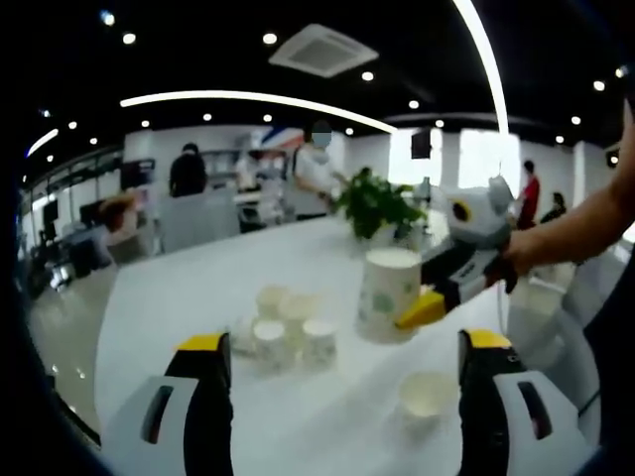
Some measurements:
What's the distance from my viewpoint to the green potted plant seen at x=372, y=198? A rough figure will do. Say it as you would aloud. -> Seventy-six centimetres
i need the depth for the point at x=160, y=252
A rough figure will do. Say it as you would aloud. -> One hundred forty-five centimetres
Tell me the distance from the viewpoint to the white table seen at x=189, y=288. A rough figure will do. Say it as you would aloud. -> Fifty-three centimetres
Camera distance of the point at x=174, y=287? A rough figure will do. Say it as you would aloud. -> Fifty-two centimetres
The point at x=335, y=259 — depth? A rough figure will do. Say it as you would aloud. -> Seventy-nine centimetres
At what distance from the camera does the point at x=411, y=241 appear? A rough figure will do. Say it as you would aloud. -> Eighty-two centimetres
